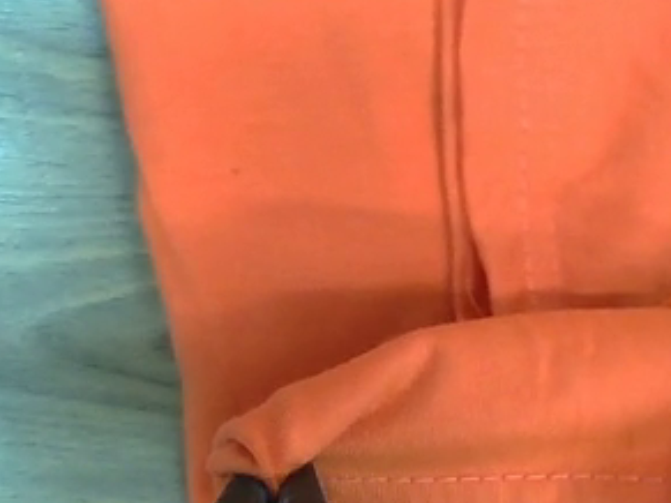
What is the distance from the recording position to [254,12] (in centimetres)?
17.2

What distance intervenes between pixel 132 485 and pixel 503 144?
102 mm

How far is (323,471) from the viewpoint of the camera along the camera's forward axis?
14.8 cm

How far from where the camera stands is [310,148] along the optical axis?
0.578 ft

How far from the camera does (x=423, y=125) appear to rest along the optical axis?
18.0 cm

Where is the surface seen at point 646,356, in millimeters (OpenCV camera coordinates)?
(54, 18, 157)

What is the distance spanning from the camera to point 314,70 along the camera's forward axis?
17.5 cm

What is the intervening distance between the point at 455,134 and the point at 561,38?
27mm

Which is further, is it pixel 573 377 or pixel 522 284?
pixel 522 284

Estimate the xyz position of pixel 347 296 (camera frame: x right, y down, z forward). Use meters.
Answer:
(0.002, 0.009, 0.180)

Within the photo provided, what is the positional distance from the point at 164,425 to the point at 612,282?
0.10m

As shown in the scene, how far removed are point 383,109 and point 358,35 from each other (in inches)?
0.57

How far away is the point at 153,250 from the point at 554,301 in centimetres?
8.0

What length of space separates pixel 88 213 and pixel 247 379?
4.4 cm

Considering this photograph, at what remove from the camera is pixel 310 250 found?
0.583ft

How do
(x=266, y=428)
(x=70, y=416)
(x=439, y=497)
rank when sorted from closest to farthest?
(x=266, y=428) → (x=439, y=497) → (x=70, y=416)

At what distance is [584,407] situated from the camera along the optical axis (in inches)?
6.08

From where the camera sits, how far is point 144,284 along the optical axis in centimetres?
17.9

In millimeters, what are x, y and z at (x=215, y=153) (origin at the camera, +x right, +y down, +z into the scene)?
(-23, -18, 173)

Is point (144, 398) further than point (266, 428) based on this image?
Yes

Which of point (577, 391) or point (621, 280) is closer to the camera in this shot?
point (577, 391)

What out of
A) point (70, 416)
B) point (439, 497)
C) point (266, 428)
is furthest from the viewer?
point (70, 416)

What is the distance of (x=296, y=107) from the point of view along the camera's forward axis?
17.5cm
